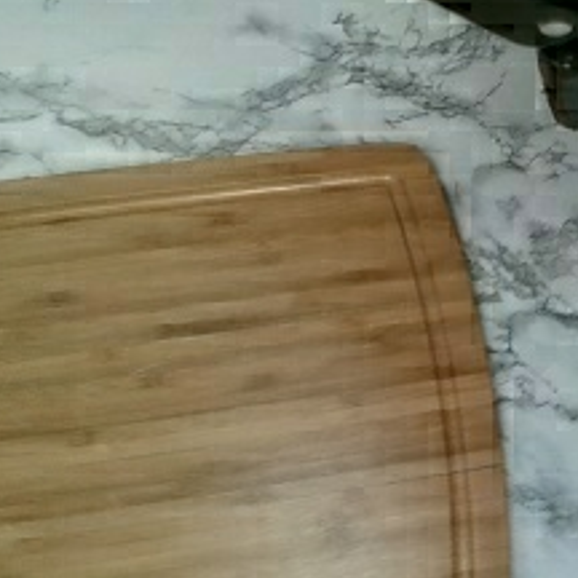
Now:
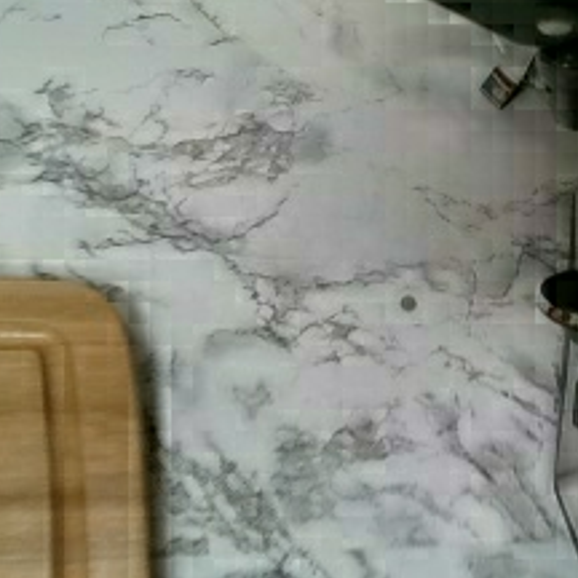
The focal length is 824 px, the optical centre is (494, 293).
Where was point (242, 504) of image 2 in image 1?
[515, 271]
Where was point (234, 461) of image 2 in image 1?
[505, 246]
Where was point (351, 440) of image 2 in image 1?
[575, 226]
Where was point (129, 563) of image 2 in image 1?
[464, 302]
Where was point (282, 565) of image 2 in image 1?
[546, 305]
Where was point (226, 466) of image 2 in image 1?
[501, 249]
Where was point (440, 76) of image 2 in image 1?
out of view
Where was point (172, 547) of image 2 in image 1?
[479, 299]
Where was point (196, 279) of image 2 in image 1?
[459, 134]
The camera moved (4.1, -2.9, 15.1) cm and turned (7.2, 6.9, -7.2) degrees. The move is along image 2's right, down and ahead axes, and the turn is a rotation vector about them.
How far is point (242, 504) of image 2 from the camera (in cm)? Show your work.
Match in image 1: (515, 271)
Lens distortion: small
With the camera's turn undone = (515, 271) rotated by (-7.2, -6.9, 7.2) degrees = (412, 371)
Disparity in x = 412 − 242 = 170 px
Pixels from centre = 412 − 494 = -82 px
Depth = (focal length × move right − pixels from centre × move ahead) / disparity = (824 × 4.1 − (-82) × 15.1) / 170 = (3378.4 − (-1238.2)) / 170 = 4616.6 / 170 = 27.2 cm
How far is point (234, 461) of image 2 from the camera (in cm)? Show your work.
Match in image 1: (505, 246)
Lens distortion: small
With the camera's turn undone = (505, 246) rotated by (-7.2, -6.9, 7.2) degrees = (405, 345)
Disparity in x = 405 − 234 = 171 px
Pixels from centre = 405 − 494 = -89 px
Depth = (focal length × move right − pixels from centre × move ahead) / disparity = (824 × 4.1 − (-89) × 15.1) / 171 = (3378.4 − (-1343.9)) / 171 = 4722.3 / 171 = 27.6 cm
